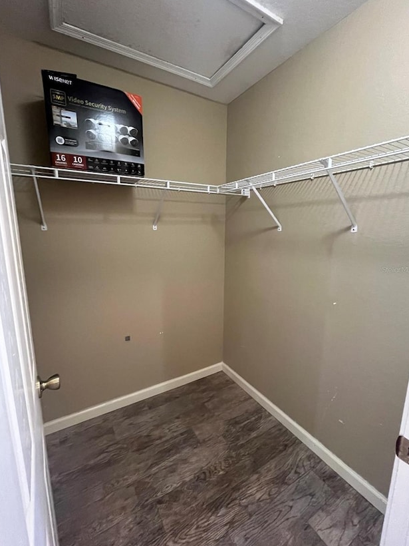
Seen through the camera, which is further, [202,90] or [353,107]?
[202,90]

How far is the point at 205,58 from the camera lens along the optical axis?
60.6 inches

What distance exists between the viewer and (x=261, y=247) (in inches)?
75.8

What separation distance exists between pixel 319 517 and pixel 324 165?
176cm

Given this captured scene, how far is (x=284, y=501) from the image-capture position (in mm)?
1375

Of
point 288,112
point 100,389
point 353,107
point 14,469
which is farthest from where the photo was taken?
point 100,389

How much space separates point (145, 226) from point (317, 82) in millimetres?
1406

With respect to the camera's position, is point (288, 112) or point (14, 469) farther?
point (288, 112)

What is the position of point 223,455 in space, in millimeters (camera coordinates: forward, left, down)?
(1638, -125, 1187)

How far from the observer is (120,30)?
1.32m

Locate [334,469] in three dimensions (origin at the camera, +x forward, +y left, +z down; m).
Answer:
(1.55, -0.80, 1.20)

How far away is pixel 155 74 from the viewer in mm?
1696

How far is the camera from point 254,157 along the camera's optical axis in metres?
1.90

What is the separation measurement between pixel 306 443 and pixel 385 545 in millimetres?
1071

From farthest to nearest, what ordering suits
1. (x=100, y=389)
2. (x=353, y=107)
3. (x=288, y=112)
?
1. (x=100, y=389)
2. (x=288, y=112)
3. (x=353, y=107)

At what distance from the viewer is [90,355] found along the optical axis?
186cm

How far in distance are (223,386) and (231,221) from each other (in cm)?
151

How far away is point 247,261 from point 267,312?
0.45 metres

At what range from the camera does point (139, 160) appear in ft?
5.04

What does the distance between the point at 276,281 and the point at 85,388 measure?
164 cm

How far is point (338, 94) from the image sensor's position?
1.31 meters

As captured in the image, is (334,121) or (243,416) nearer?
(334,121)

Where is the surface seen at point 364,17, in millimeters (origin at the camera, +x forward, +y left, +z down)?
(1177, -765, -1219)
